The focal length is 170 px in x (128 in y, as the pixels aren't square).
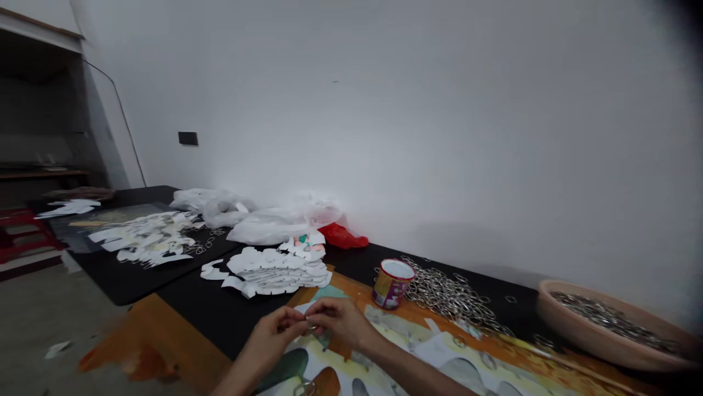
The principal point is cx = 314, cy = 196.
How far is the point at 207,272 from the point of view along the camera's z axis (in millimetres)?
471

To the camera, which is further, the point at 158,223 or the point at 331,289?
the point at 158,223

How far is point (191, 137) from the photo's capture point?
0.99 metres

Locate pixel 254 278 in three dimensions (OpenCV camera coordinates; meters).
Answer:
(-0.153, 0.280, 0.443)

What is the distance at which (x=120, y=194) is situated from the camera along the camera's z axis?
55.43 inches

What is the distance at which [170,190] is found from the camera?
154.0 cm

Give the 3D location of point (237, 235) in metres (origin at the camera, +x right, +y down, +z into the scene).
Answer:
(-0.265, 0.179, 0.603)

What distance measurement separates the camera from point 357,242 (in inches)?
24.46

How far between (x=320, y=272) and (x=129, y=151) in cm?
189.3

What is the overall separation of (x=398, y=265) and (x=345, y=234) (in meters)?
0.23

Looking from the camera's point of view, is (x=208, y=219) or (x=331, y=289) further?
(x=208, y=219)

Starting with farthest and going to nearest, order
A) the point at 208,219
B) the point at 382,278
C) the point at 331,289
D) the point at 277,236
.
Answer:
1. the point at 208,219
2. the point at 277,236
3. the point at 331,289
4. the point at 382,278

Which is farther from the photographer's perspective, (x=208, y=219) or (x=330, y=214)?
(x=208, y=219)

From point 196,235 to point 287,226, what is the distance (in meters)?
0.37

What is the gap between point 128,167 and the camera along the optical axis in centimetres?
141.9

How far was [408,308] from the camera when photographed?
1.357 feet

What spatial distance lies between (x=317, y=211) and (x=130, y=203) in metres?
1.78

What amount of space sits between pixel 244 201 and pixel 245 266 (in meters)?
0.52

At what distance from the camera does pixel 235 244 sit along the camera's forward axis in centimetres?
62.9

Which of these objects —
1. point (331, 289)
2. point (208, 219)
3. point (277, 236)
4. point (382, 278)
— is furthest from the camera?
point (208, 219)

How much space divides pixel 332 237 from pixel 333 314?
31.6cm

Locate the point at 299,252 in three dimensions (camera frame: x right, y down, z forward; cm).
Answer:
(-4.3, 23.0, 53.9)

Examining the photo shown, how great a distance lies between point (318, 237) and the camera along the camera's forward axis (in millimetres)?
602
